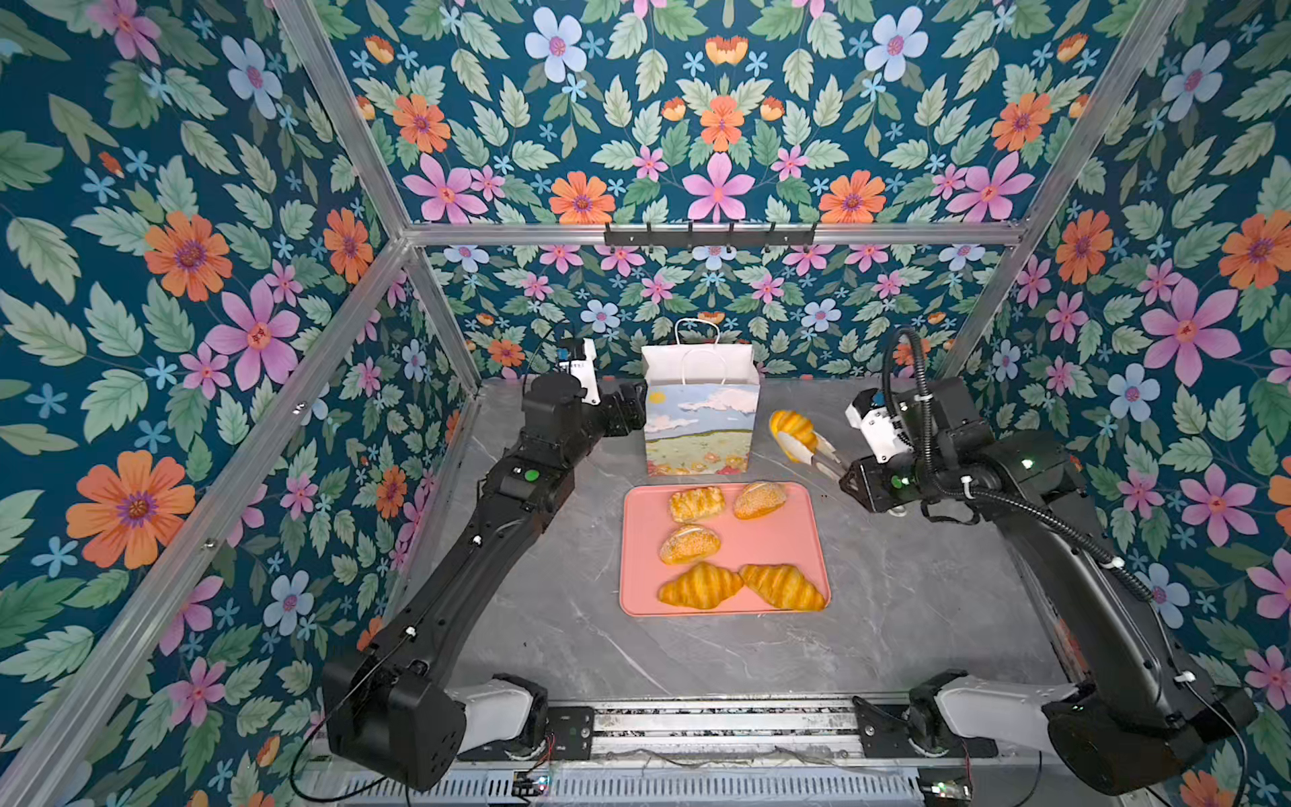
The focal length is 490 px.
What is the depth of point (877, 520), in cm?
99.7
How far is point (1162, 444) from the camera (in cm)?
70.9
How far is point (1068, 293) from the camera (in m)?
0.87
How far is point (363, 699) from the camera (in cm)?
44.2
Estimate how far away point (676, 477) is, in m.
1.06
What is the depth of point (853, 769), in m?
0.73
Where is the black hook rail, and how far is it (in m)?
(690, 236), 0.922 m
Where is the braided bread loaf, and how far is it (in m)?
(687, 506), 0.963 m
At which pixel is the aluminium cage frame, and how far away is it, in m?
(141, 623), 0.485 m
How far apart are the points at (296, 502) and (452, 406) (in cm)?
50.6
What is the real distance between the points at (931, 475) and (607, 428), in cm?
40.4
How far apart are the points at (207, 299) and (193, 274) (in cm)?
2.9
